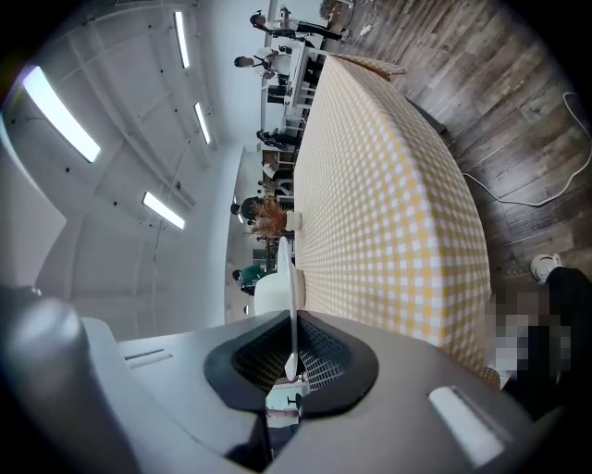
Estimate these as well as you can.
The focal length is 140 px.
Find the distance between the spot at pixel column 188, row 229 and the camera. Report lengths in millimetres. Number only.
3372
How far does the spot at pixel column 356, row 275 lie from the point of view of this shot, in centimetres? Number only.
23.9
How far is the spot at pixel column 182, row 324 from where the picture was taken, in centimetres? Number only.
273.4
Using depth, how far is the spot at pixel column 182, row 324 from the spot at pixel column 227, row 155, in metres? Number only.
5.403
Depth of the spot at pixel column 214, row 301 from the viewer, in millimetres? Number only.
3128
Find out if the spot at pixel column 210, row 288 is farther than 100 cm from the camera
Yes.
